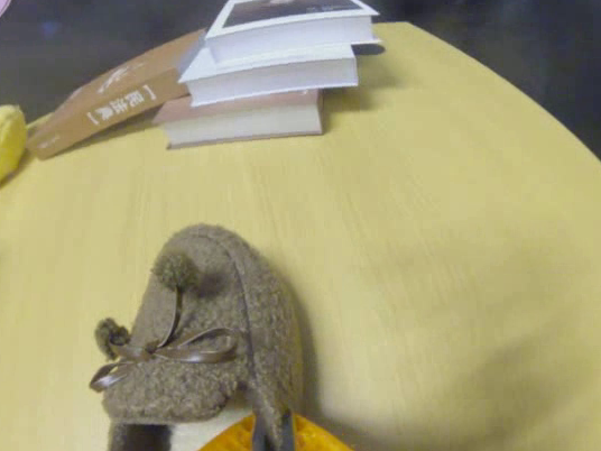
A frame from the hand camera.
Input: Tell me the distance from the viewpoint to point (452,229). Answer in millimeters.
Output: about 266 millimeters
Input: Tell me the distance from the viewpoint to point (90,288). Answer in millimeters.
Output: about 278 millimeters
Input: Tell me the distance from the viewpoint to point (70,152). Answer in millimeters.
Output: about 427 millimeters
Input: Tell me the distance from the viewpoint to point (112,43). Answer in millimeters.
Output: about 611 millimeters
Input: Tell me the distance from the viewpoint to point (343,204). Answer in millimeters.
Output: about 295 millimeters
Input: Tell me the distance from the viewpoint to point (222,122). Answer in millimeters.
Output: about 348 millimeters
